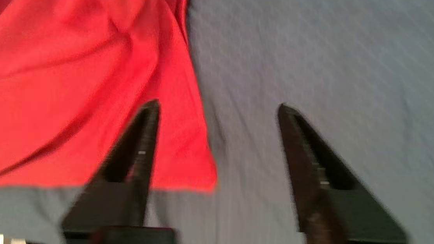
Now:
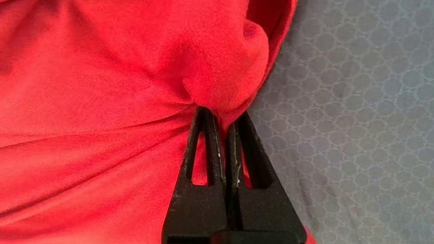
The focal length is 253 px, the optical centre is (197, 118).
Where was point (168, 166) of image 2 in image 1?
[110, 107]
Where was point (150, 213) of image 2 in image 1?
[100, 144]
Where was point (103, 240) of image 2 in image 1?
[67, 171]
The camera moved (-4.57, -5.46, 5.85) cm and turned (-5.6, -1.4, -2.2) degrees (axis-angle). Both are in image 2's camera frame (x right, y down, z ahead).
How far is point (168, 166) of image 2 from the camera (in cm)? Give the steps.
Match in image 1: (110, 107)
Lens distortion: small
Corrected for the turn = (110, 107) rotated by (5.6, 1.4, 2.2) degrees = (117, 79)
Parallax in y = 79 - 166 = -87 px
Pixels from centre = 79 - 118 = -39 px
Depth = (focal length × move down - pixels from centre × move ahead) / parallax = (253 × (-5.46) - (-39) × 5.85) / (-87) = (-1381.38 - (-228.15)) / (-87) = -1153.23 / (-87) = 13.3 cm
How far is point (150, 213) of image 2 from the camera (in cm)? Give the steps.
Match in image 1: (100, 144)
Lens distortion: small
Corrected for the turn = (100, 144) rotated by (5.6, 1.4, 2.2) degrees = (107, 115)
Parallax in y = 115 - 213 = -98 px
Pixels from centre = 115 - 118 = -3 px
Depth = (focal length × move down - pixels from centre × move ahead) / parallax = (253 × (-5.46) - (-3) × 5.85) / (-98) = (-1381.38 - (-17.55)) / (-98) = -1363.83 / (-98) = 13.9 cm
